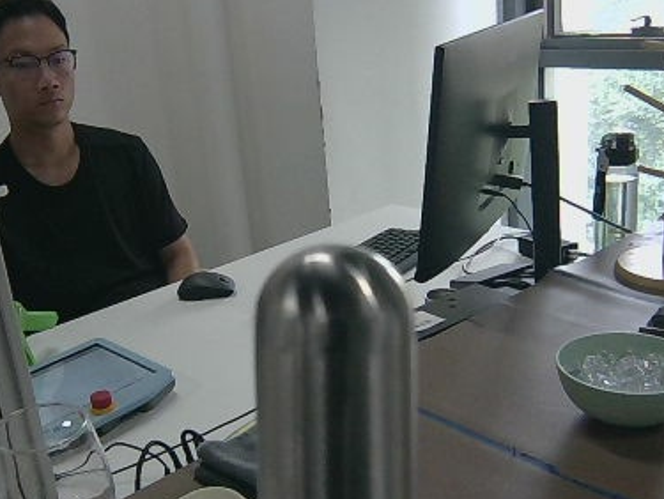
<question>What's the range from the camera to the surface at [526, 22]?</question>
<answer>From where the picture was taken, the surface at [526, 22] is about 133 centimetres away.</answer>
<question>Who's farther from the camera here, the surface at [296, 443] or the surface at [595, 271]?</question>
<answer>Between the surface at [296, 443] and the surface at [595, 271], the greater distance from the camera belongs to the surface at [595, 271].</answer>
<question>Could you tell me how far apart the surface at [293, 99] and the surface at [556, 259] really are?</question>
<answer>Measured in 3D, the distance from the surface at [293, 99] to the surface at [556, 259] is 140 centimetres.</answer>
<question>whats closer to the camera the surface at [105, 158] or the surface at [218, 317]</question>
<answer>Of the surface at [105, 158] and the surface at [218, 317], the lower depth value goes to the surface at [218, 317].</answer>
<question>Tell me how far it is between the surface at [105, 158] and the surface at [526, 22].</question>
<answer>The surface at [105, 158] and the surface at [526, 22] sit about 90 centimetres from each other.</answer>
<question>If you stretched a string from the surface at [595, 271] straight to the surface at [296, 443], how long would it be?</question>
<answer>The vector from the surface at [595, 271] to the surface at [296, 443] has a length of 117 centimetres.</answer>
